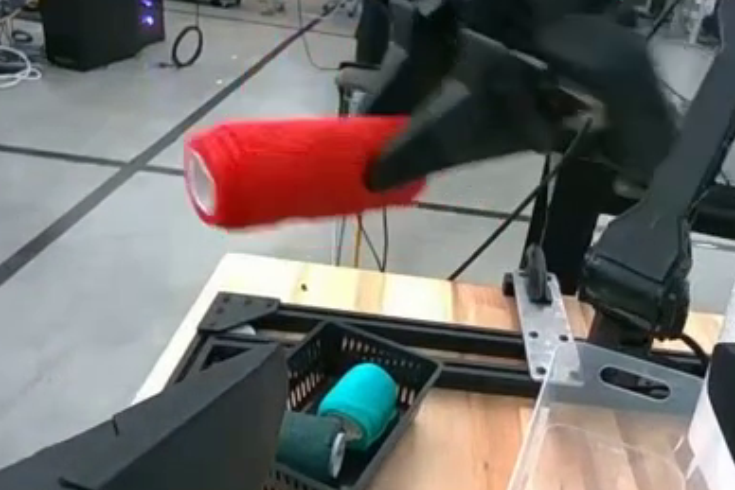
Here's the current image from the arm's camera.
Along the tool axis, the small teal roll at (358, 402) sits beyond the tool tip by 29.3 cm.
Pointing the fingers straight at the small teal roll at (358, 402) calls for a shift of 7.6 cm left and 19.9 cm down.
